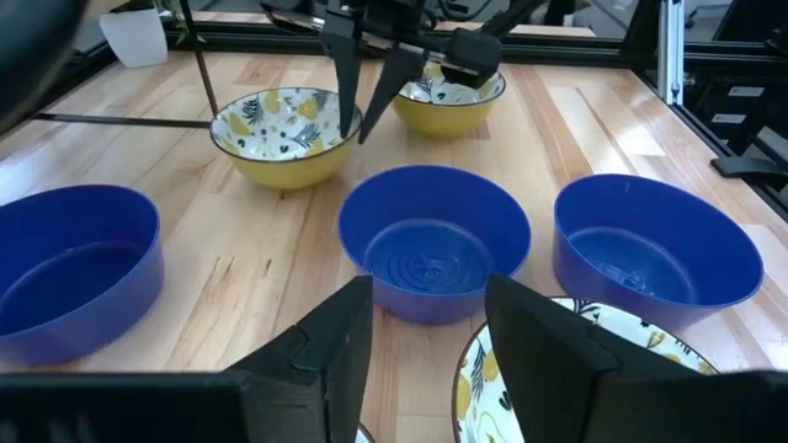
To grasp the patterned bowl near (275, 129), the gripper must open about 11.1 cm.
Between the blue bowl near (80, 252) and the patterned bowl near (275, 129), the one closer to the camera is the blue bowl.
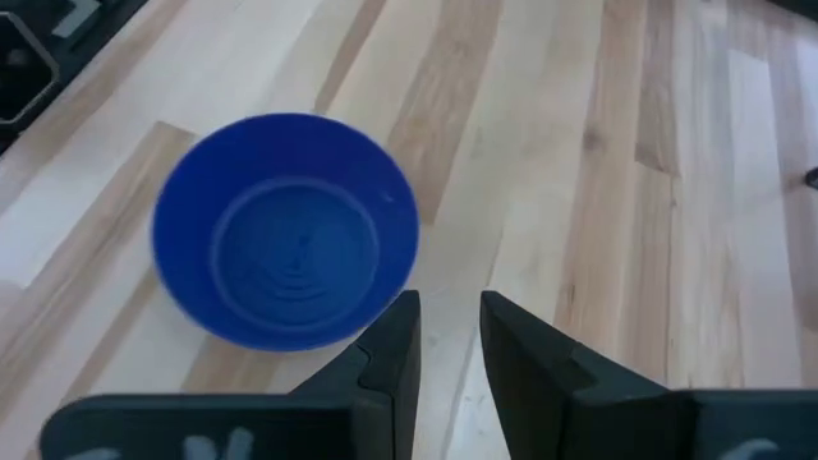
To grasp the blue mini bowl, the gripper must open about 11.7 cm.
